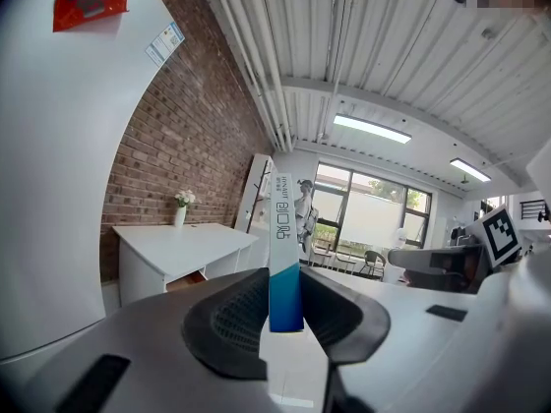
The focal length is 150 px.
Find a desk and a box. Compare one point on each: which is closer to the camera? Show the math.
Desk: pixel (174, 245), depth ≈ 76.5 cm
Box: pixel (284, 250), depth ≈ 10.5 cm
Comparison: 10.5 < 76.5
Closer to the camera: box
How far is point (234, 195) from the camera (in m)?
2.210
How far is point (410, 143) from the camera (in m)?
2.391
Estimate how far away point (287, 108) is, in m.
2.533
